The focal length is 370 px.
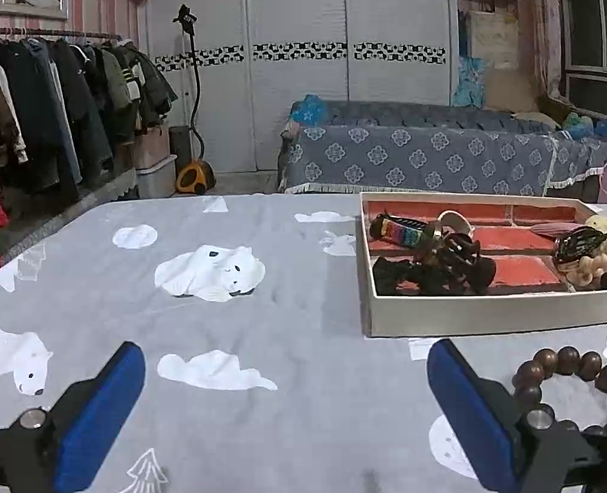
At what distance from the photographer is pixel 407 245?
37.9 cm

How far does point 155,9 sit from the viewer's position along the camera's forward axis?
9.408 feet

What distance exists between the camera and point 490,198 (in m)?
0.442

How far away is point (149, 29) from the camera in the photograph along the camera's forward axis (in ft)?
9.716

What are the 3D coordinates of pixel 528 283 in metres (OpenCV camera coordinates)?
(0.216, 0.037, 0.305)

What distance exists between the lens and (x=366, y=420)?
0.192 meters

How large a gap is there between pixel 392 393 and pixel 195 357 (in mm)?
134

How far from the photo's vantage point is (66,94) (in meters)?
1.361

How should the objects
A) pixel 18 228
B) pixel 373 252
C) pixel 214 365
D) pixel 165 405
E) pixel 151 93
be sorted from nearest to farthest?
pixel 165 405 → pixel 214 365 → pixel 373 252 → pixel 18 228 → pixel 151 93

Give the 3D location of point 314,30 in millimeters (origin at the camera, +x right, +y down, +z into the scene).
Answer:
(125, -1990, 3006)

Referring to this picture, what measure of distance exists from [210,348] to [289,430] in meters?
0.090

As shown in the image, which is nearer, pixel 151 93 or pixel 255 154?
pixel 151 93

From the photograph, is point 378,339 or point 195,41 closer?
point 378,339

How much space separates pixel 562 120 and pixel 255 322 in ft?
11.451

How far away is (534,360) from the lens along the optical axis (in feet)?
0.662

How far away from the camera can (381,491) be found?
148 mm

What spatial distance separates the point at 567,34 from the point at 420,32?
1.538m
